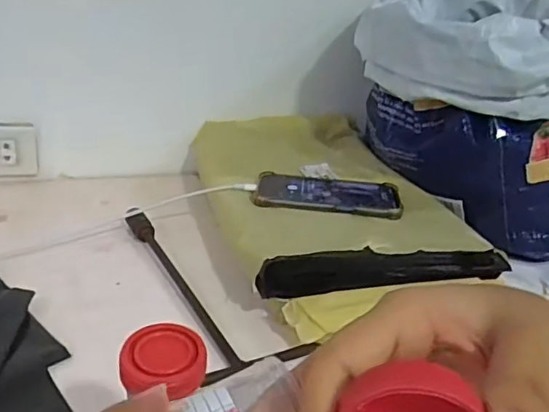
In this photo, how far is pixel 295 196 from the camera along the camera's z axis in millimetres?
634

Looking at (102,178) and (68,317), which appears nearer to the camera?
(68,317)

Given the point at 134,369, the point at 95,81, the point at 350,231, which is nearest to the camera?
the point at 134,369

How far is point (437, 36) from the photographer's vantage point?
59.3cm

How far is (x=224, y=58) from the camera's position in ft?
2.637

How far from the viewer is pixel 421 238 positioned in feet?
1.869

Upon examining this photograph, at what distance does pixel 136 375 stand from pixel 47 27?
2.010ft

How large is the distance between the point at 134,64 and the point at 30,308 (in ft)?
1.297

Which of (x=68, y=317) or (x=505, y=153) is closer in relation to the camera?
(x=68, y=317)

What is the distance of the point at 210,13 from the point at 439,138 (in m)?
0.362

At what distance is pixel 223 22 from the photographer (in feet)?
2.580

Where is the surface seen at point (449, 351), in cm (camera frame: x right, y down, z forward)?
(6.2, 5.2, 19.9)

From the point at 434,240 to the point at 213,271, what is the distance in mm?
235

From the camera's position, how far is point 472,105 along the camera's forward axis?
60.4cm

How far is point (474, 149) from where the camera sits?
62.7 centimetres

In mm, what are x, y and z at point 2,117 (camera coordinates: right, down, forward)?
(-366, -119, 751)

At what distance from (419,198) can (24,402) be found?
45.7 cm

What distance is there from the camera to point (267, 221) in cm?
58.3

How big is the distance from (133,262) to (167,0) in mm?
374

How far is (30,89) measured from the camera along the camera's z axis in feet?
2.474

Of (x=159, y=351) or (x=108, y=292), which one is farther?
(x=108, y=292)

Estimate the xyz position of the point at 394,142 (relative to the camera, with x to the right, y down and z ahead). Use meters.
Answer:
(0.150, -0.080, 0.698)

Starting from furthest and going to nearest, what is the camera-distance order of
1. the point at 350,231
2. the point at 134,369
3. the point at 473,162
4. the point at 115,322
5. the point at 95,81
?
the point at 95,81, the point at 473,162, the point at 350,231, the point at 115,322, the point at 134,369
